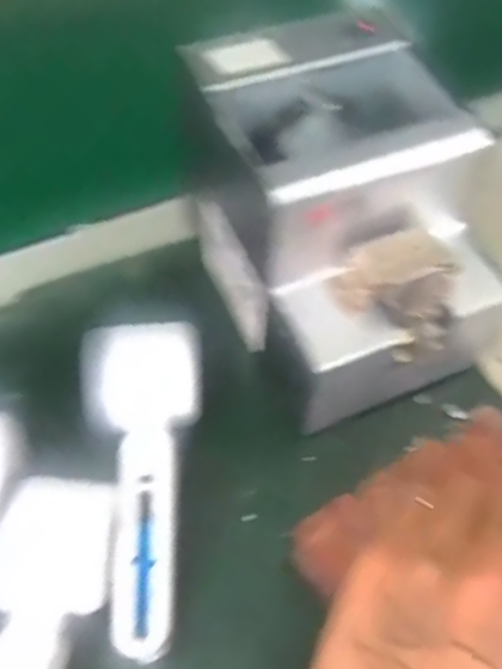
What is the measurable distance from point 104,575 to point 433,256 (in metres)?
0.222

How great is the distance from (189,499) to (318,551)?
7.7 cm

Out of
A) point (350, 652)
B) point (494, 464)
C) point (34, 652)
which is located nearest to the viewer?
point (350, 652)

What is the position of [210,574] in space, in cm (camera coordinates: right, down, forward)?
(-1.9, 11.9, 37.6)

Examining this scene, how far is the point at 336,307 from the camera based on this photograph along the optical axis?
14.88 inches

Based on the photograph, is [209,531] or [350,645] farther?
[209,531]

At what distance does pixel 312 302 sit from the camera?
377mm

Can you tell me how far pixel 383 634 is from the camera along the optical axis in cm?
27.2

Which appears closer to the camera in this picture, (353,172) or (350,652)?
(350,652)

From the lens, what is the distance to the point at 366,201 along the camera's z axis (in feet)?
1.172

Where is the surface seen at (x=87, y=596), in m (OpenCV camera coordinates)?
(-0.073, 0.119, 0.346)

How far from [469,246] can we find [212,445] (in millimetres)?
180

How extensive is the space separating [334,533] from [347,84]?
23.9cm

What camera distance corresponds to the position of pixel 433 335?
38.5 cm

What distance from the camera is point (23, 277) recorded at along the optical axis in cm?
48.9

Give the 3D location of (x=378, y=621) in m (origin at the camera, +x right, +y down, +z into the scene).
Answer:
(0.048, 0.106, 0.275)

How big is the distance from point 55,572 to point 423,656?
174 millimetres

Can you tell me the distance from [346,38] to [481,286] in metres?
0.158

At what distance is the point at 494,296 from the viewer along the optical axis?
384 mm

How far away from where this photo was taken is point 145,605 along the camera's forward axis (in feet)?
1.111

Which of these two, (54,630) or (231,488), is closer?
(54,630)

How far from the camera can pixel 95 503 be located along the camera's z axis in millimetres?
362

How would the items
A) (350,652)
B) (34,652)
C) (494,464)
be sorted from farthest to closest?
1. (494,464)
2. (34,652)
3. (350,652)
